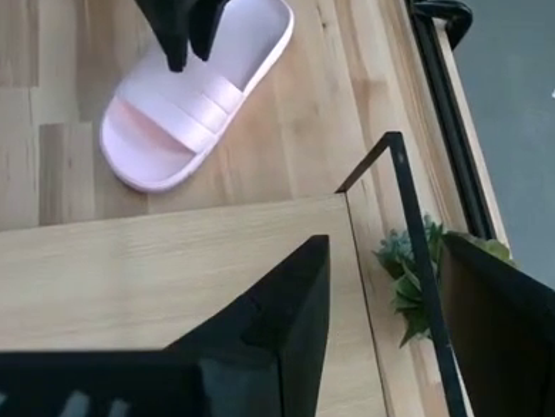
- Viewed upside down, would the plant look lower in the photo than the pink slide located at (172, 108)? Return JSON.
- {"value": "no"}
- Would panning the wrist camera slightly left bring the pink slide nearer the image centre? Return JSON.
- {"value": "yes"}
- In the camera's view, shifting the gripper which way, right or left, would narrow the sideways gap to the pink slide? Return JSON.
- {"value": "left"}
- If you had to point to where the plant isn't, would you point left or right of centre? Return JSON.
- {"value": "left"}
- With a gradient filter shading the lower part of the frame, which of the plant or the pink slide receives heavier shading? Return JSON.
- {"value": "the plant"}
- To get the plant more centred, should the arm rotate the camera a bit left? Return JSON.
- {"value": "no"}
